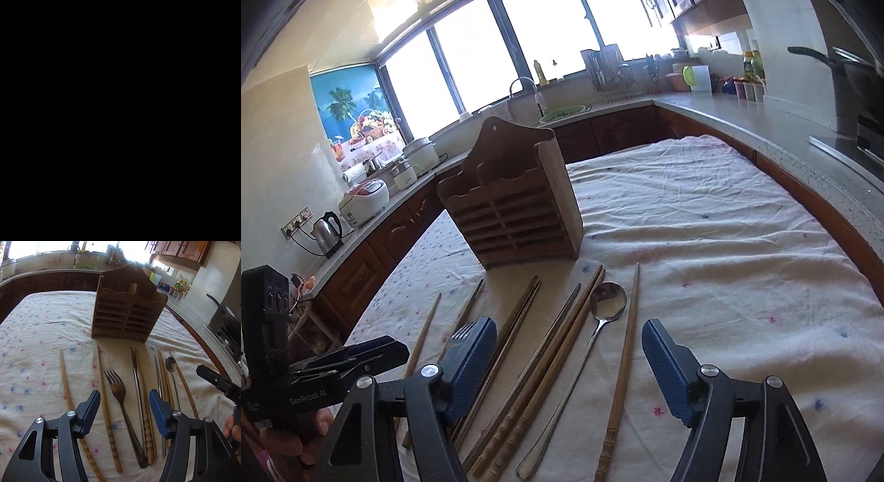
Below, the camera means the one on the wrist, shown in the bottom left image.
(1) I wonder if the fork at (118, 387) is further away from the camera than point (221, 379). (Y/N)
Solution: Y
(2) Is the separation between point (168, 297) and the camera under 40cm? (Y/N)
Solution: N
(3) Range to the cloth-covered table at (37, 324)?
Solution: Around 23.0cm
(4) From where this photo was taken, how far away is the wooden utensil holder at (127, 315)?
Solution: Around 22.5cm
